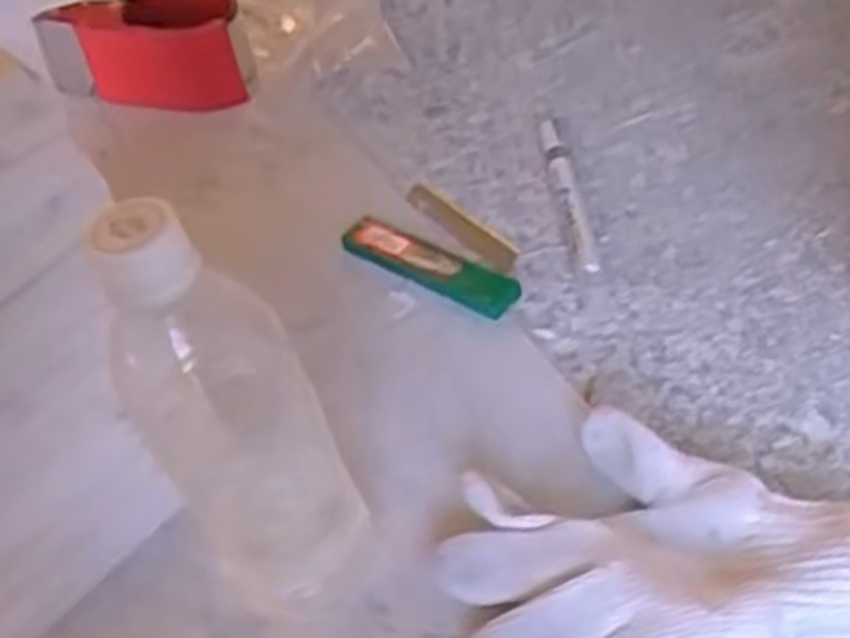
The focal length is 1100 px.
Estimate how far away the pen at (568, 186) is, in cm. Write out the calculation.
Opposite edges: (544, 118), (590, 273)
True size across the view ≈ 9.7 cm
Size in the image = √((590 − 544)² + (273 − 118)²) = 162 px
Distance = focal length × true size ÷ size in the image = 1100 × 9.7 ÷ 162 = 65.9 cm
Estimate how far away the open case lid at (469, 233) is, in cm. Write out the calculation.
Opposite edges: (410, 188), (515, 265)
True size across the view ≈ 7.9 cm
Size in the image = √((515 − 410)² + (265 − 188)²) = 130 px
Distance = focal length × true size ÷ size in the image = 1100 × 7.9 ÷ 130 = 66.8 cm
